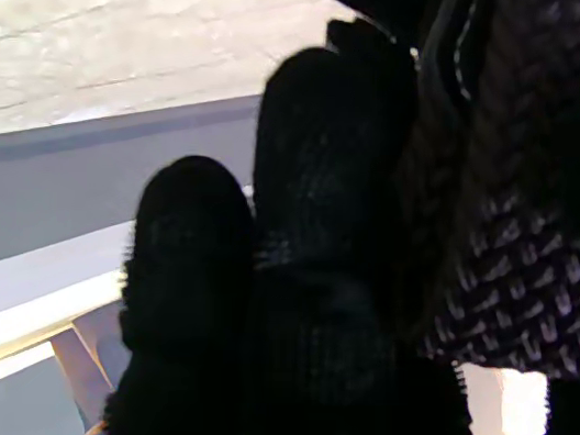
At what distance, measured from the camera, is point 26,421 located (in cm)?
37.3

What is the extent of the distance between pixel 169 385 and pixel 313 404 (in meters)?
0.025

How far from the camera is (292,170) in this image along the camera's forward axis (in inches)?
3.44

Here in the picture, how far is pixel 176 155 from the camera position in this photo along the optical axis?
1.724 feet

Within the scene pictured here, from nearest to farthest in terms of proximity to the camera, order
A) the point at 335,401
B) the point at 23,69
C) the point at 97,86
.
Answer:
1. the point at 335,401
2. the point at 23,69
3. the point at 97,86

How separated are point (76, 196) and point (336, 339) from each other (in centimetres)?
40.5

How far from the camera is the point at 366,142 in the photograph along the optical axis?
9.0 centimetres

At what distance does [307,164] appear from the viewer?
0.087m

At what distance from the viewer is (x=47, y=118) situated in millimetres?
457

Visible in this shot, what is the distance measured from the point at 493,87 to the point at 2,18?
289mm

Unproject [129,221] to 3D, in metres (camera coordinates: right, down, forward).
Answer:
(-0.114, 0.004, 0.474)

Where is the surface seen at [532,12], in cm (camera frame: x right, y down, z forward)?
(3.8, -3.2, 9.1)

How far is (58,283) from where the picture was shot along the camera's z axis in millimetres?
424

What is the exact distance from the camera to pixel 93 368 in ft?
1.335

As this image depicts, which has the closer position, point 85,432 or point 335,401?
point 335,401

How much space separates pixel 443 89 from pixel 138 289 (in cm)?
5.8

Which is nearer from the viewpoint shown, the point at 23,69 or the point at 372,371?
the point at 372,371

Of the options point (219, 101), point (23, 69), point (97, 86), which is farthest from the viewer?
point (219, 101)

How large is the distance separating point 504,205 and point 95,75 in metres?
0.373

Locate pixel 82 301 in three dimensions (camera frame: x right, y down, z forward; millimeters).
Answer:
(-132, 57, 425)

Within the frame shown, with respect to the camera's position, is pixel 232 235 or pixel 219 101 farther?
pixel 219 101

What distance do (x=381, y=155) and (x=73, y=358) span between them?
35.8 cm

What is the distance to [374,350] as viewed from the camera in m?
0.089
